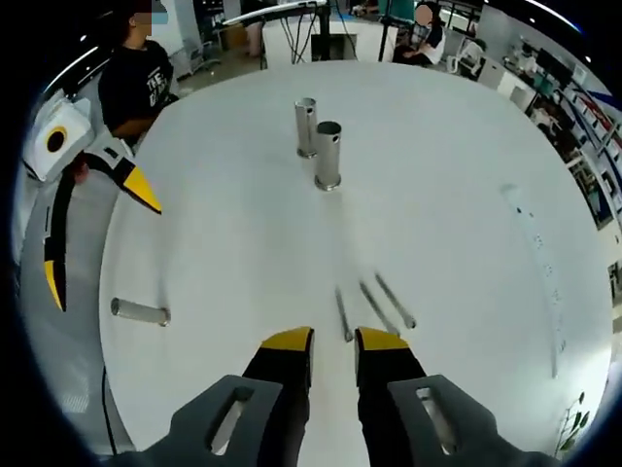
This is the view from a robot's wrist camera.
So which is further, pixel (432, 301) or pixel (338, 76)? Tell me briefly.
Pixel (338, 76), I'd say.
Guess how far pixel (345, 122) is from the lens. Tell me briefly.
Roughly 23.7 cm.
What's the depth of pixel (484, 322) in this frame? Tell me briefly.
It's 13.1 cm away.
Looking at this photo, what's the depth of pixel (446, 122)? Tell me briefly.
Approximately 25.0 cm.
